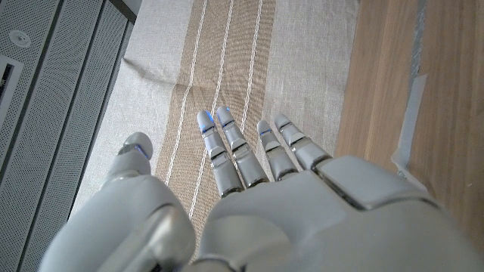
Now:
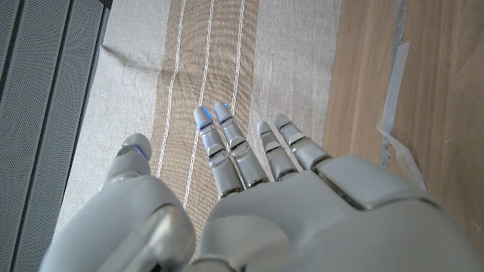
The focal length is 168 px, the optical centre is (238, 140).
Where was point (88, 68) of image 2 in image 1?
[109, 76]
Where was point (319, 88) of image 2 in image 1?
[331, 109]
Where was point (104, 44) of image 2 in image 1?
[125, 57]
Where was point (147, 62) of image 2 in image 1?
[164, 75]
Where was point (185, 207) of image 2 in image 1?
[190, 220]
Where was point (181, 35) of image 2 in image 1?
[197, 51]
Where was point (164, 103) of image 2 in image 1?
[177, 115]
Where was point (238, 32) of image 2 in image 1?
[252, 50]
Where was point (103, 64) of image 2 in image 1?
[122, 75]
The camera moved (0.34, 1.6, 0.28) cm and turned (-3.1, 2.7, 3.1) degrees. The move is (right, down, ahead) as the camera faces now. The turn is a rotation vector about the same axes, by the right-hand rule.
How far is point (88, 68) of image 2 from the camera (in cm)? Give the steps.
In image 1: (109, 76)
Lens distortion: small, but non-square pixels can throw off triangulation
Estimated depth ≈ 119.4 cm
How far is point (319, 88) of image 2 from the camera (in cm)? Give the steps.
In image 1: (331, 109)
Lens distortion: small
Without the rotation = (331, 109) rotated by (3.1, -2.7, -3.1) degrees = (320, 96)
Disparity in y = 96 - 88 = 8 px, too small to triangulate
Estimated depth ≈ 50.8 cm
